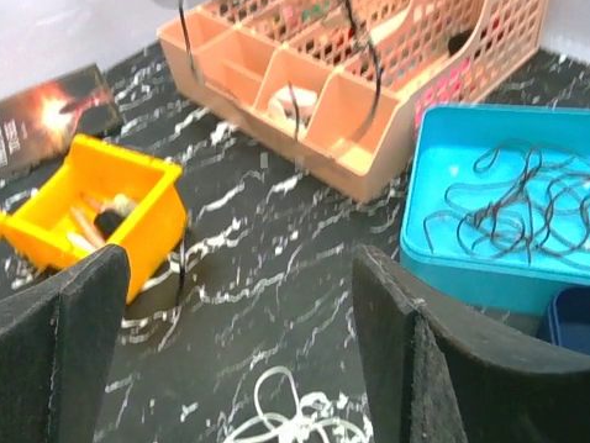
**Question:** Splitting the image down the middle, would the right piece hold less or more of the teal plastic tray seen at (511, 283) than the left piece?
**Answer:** More.

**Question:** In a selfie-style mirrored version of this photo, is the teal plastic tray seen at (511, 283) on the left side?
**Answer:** Yes.

